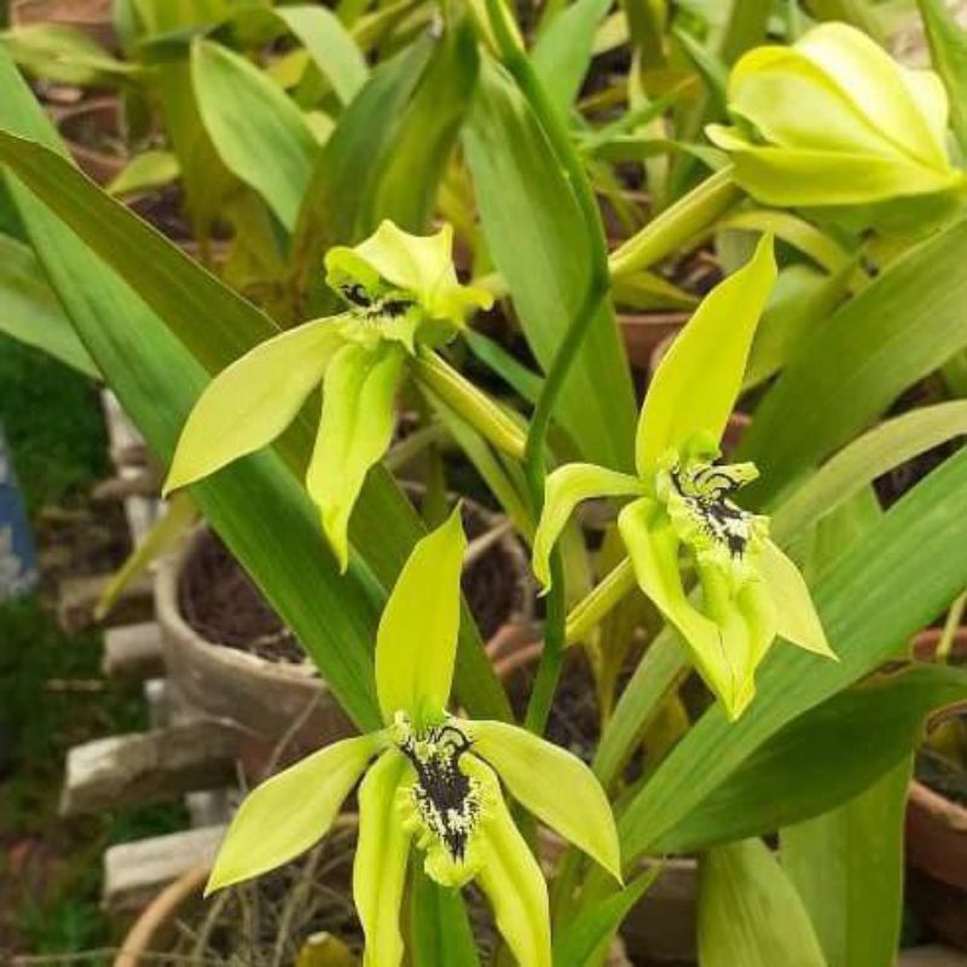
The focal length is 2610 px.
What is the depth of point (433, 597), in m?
0.556
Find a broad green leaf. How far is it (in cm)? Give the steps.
Position in the image: (546, 266)
Edge pixels: (485, 59), (619, 469)
Size in the image = sqrt((619 - 485)**2 + (469 - 59)**2) = 431 px
Physical size ~ 12.1 cm
Distance from the camera = focal length * physical size / size in the image = 2610 * 12.1 / 431 = 73.3 cm
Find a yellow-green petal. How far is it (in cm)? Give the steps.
Position in the image: (706, 364)
Edge pixels: (643, 475), (771, 238)
Size in the image = sqrt((771 - 643)**2 + (475 - 238)**2) = 269 px
Physical size ~ 5.8 cm
Distance from the camera = focal length * physical size / size in the image = 2610 * 5.8 / 269 = 56.3 cm
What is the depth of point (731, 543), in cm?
53.6
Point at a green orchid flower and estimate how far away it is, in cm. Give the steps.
Position in the image: (700, 502)
Edge pixels: (700, 306), (729, 716)
Size in the image = sqrt((729 - 700)**2 + (716 - 306)**2) = 411 px
Physical size ~ 8.6 cm
Distance from the camera = focal length * physical size / size in the image = 2610 * 8.6 / 411 = 54.6 cm
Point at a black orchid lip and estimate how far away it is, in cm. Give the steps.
Position in the image: (444, 786)
Edge pixels: (430, 728), (461, 861)
Size in the image = sqrt((461 - 430)**2 + (861 - 728)**2) = 137 px
Physical size ~ 2.9 cm
Distance from the camera = focal length * physical size / size in the image = 2610 * 2.9 / 137 = 55.2 cm
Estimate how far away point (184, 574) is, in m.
1.011
